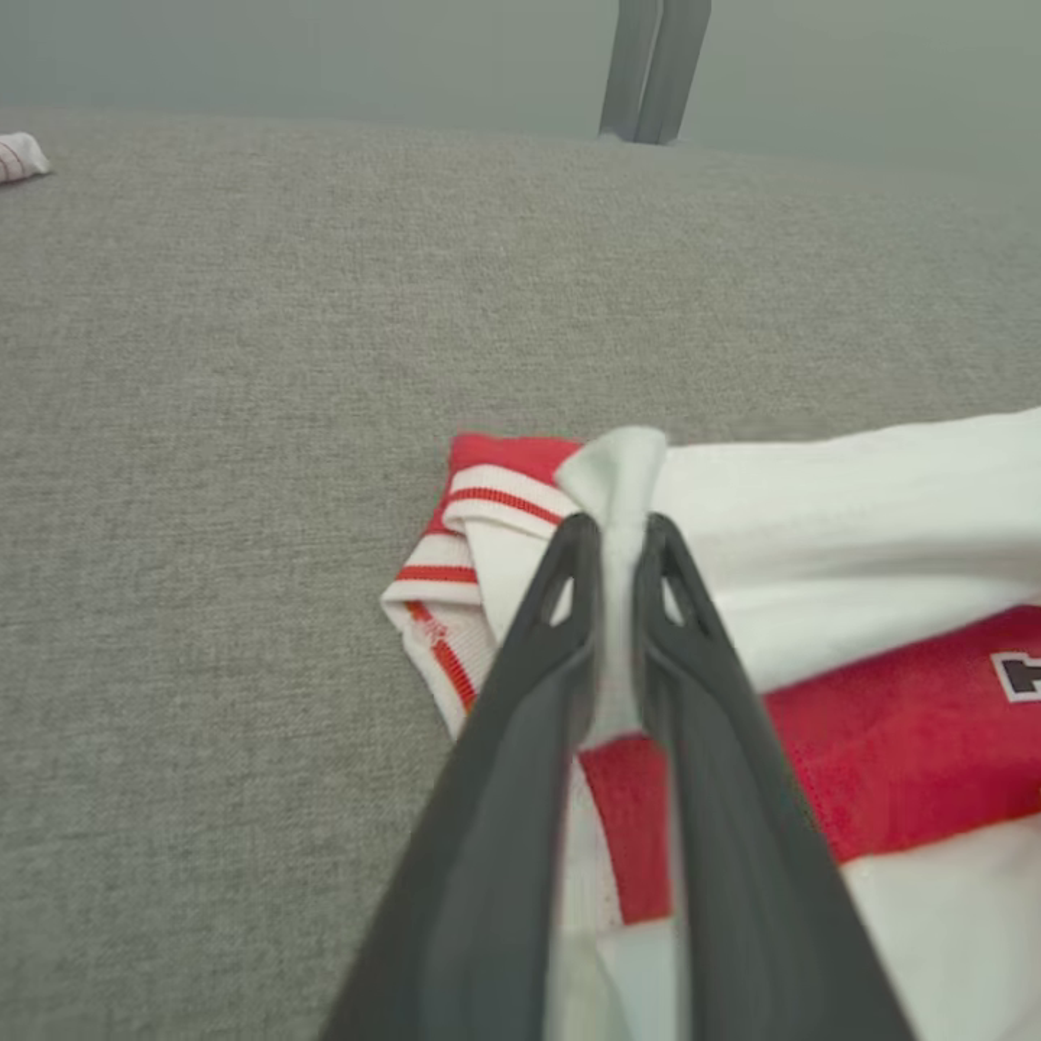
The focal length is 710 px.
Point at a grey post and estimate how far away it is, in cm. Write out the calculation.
Position in the image: (652, 64)
Edges: (610, 61), (693, 75)
Size in pixels = sqrt((693 - 610)**2 + (75 - 61)**2) = 84 px
True size ~ 7.5 cm
Depth = focal length * true size / size in pixels = 710 * 7.5 / 84 = 63.4 cm
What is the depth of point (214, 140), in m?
0.276
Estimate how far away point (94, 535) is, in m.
0.157
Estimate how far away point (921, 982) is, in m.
0.126
